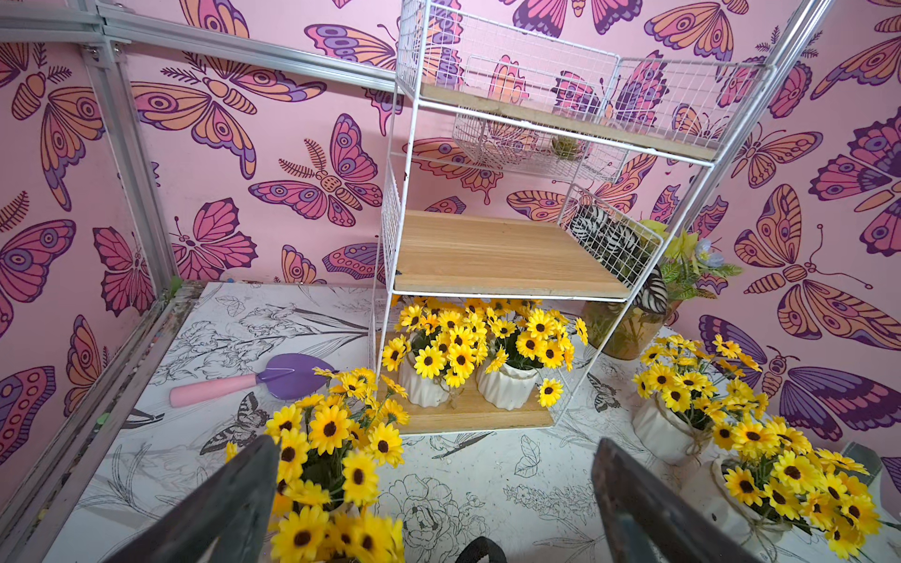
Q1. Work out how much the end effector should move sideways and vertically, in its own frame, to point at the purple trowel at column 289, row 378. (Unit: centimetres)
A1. left by 21.9 centimetres, down by 25.5 centimetres

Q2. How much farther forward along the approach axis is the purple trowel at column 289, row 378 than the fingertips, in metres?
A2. roughly 0.295 metres

